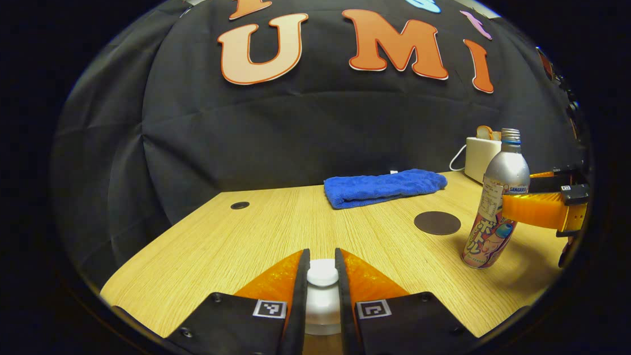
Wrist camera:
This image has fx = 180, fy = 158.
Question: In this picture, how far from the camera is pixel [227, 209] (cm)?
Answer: I'd say 46.0 centimeters.

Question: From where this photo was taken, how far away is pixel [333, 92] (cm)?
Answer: 47.5 centimeters, roughly.

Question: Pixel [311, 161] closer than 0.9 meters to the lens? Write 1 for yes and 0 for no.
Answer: 1

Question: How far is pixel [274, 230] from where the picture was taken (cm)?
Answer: 34.3 centimeters.

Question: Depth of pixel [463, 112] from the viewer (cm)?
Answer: The camera is 46.0 centimeters from pixel [463, 112].

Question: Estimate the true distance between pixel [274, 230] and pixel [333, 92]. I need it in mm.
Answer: Around 447 millimeters.

